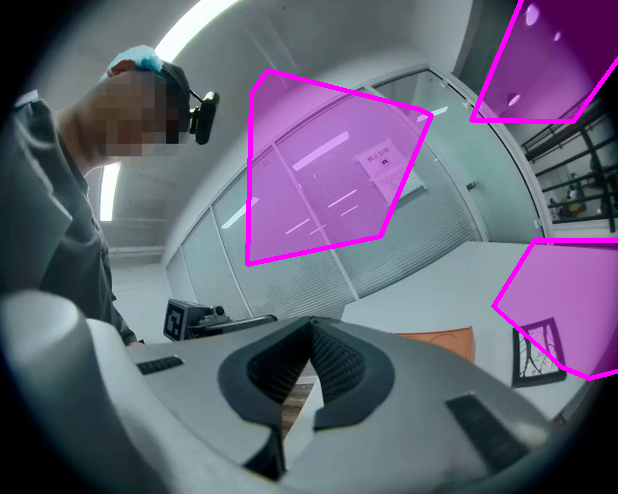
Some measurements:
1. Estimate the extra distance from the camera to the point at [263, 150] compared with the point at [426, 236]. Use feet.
1.5
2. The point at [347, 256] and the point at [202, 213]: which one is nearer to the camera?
point at [347, 256]
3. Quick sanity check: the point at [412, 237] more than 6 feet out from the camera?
no
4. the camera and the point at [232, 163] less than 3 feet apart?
no
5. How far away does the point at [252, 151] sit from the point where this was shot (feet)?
4.6
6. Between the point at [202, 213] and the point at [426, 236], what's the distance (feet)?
8.0
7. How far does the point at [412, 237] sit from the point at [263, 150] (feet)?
5.2
